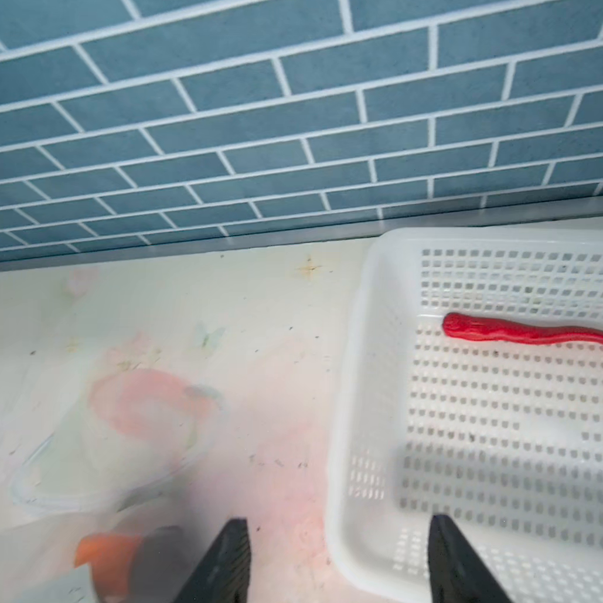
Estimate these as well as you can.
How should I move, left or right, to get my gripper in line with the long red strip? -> right
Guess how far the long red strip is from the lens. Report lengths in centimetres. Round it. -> 40 cm
